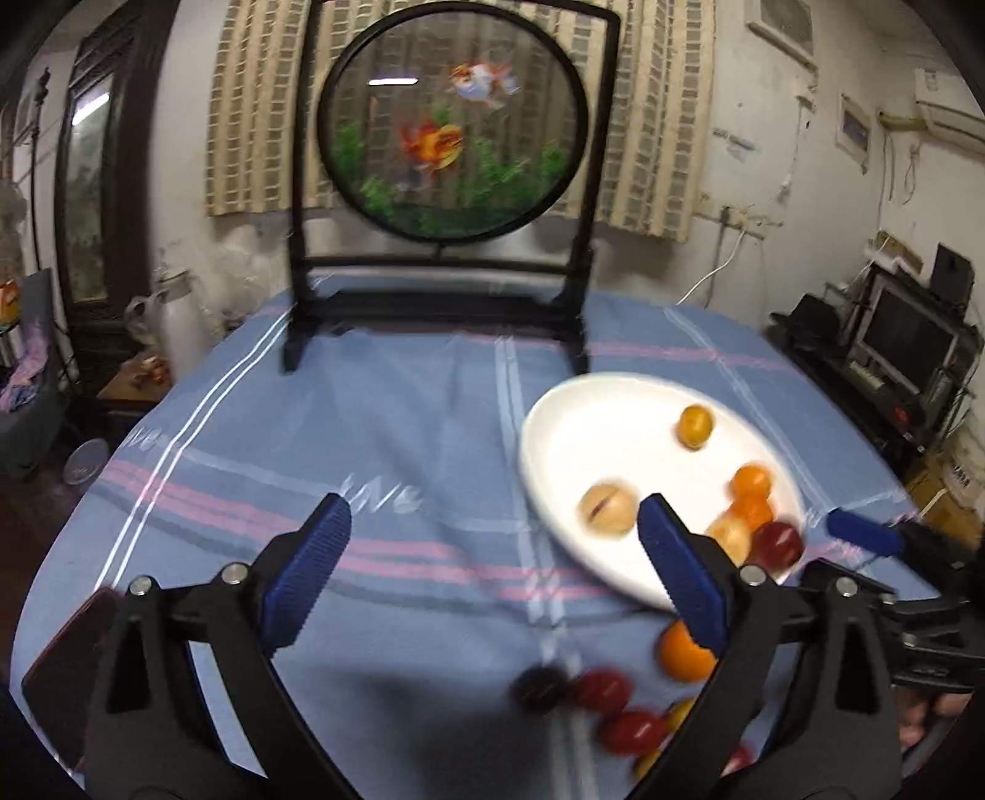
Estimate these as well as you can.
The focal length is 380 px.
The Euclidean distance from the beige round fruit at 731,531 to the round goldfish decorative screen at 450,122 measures 17.4 inches.
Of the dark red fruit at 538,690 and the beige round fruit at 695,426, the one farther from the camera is the beige round fruit.
